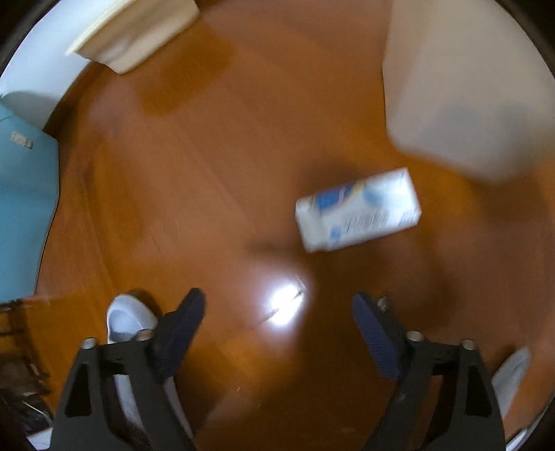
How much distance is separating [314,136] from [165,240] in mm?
247

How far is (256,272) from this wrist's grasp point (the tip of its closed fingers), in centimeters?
12.1

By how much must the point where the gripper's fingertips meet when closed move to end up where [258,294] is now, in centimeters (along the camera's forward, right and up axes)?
(11.6, -2.2, -4.0)

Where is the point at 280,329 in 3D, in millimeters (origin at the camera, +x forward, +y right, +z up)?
(240, 5, -118)

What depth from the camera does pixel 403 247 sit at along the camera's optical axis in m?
0.22

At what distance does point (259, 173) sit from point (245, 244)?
0.289ft

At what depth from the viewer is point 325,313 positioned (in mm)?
233

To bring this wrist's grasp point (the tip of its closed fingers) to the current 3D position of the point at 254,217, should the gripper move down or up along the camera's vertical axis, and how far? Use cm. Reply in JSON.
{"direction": "up", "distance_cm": 5.2}

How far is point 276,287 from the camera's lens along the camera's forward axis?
244mm

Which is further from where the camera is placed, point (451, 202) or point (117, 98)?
point (117, 98)

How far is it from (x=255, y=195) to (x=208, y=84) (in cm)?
22.5

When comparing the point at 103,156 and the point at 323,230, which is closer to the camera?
the point at 323,230

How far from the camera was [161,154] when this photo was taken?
28.5 centimetres

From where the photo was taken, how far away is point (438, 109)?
105 mm

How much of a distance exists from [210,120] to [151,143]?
11.5cm

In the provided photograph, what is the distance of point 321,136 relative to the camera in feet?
0.80

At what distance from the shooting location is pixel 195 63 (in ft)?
0.96

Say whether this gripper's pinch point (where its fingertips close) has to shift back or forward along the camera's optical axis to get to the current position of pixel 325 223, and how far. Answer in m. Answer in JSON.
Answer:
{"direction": "forward", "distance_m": 0.099}

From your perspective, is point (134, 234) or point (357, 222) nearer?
point (357, 222)

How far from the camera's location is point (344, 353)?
0.739 ft

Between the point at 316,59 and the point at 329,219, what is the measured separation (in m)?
0.26

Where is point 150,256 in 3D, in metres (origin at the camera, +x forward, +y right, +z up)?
(0.277, -0.190, -0.036)

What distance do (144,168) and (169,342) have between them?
0.32m

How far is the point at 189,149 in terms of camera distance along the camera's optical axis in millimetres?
276

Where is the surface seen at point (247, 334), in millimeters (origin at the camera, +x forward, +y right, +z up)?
(245, -37, -129)
